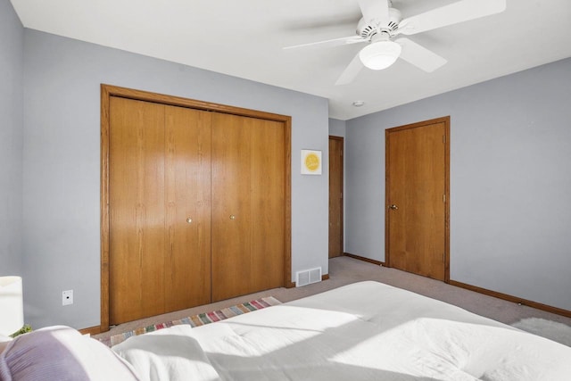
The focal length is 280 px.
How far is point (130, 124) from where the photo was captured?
260 centimetres

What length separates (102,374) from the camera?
694mm

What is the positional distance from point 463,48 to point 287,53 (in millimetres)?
1586

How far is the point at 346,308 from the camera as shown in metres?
1.56

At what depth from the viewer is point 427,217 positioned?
3887 millimetres

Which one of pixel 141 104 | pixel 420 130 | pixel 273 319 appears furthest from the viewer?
pixel 420 130

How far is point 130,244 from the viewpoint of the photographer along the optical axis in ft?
8.55

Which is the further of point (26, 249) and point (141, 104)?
point (141, 104)

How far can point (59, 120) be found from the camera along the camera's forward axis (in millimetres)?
2262

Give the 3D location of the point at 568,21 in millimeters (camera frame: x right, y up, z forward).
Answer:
(2144, 1276, 2096)

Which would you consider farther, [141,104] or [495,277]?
[495,277]

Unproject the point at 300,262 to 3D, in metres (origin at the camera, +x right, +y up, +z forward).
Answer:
(0.19, -0.94, 3.60)

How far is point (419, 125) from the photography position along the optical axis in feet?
13.0

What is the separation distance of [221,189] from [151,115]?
1.02 metres

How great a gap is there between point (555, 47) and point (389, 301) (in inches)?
109

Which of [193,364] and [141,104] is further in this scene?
[141,104]

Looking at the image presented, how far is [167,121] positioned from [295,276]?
2.34 metres

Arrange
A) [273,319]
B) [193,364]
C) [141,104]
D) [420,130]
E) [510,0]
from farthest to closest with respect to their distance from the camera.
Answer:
[420,130]
[141,104]
[510,0]
[273,319]
[193,364]

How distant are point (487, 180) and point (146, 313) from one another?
3.99m

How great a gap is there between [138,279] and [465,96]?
424 cm

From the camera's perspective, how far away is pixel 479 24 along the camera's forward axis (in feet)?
6.95

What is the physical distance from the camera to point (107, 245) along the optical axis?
2422 mm

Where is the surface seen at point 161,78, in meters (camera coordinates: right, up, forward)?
(-1.21, 1.09, 2.68)
